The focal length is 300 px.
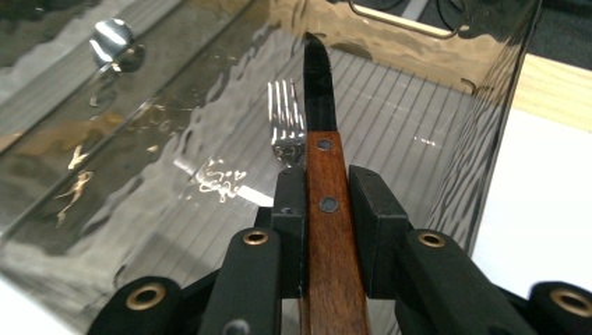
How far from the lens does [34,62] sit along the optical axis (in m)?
0.27

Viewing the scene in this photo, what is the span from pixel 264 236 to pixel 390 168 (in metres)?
0.16

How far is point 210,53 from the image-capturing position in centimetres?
17.2

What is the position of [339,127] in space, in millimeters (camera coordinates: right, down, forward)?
(33, -30, 227)

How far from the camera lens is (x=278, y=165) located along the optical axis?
211 millimetres

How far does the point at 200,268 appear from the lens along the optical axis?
18.1cm

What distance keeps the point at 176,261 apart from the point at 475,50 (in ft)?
0.83

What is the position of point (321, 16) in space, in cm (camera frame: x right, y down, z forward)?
(2.2, -13.0, 25.9)

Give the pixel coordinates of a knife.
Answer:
(319,91)

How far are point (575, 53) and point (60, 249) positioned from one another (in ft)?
5.17

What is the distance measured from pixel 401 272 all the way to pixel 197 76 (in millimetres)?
149

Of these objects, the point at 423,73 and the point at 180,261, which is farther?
the point at 423,73

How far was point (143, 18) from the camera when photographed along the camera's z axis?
0.30 m

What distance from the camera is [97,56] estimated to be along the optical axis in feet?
0.84

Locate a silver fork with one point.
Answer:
[285,122]

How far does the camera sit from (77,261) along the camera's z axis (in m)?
0.15

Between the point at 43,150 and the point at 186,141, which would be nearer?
the point at 43,150

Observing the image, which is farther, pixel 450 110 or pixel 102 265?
pixel 450 110

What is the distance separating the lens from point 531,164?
20.8 cm
